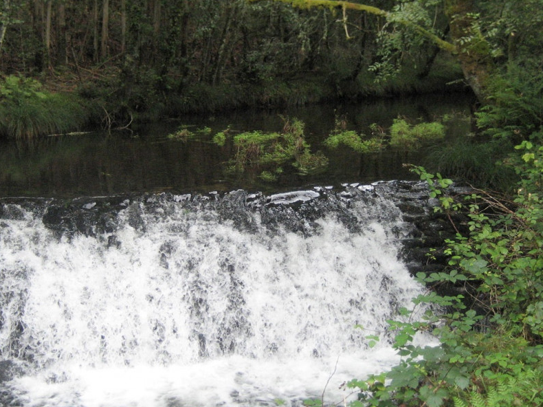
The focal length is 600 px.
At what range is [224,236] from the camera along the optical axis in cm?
744

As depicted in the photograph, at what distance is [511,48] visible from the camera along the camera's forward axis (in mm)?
10817

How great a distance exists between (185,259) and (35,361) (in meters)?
1.97

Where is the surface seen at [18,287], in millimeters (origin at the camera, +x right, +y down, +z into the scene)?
(-2788, 927, 6582)

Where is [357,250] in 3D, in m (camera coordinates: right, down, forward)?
(1.07, 0.59, 7.57)

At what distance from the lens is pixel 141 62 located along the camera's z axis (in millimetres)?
17165

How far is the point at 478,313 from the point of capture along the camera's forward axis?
6.82m

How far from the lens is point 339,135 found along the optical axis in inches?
495

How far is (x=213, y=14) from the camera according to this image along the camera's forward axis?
1669 cm

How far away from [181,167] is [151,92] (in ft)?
20.9

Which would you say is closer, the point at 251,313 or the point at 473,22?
the point at 251,313

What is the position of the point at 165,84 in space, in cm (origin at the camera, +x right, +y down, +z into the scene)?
(-296, -335, 1662)

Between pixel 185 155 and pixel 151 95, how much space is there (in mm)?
5222

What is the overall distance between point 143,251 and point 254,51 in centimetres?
1279

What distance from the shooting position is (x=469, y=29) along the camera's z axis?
935 centimetres

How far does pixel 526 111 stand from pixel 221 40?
37.7 ft

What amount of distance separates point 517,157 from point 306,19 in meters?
5.84

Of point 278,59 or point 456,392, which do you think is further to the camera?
point 278,59

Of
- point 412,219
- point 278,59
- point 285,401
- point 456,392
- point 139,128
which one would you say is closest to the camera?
point 456,392

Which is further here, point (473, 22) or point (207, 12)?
point (207, 12)

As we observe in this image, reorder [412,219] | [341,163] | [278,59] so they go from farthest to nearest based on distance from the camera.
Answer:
1. [278,59]
2. [341,163]
3. [412,219]

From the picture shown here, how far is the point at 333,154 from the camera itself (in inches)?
448

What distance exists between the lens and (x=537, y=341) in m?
4.82
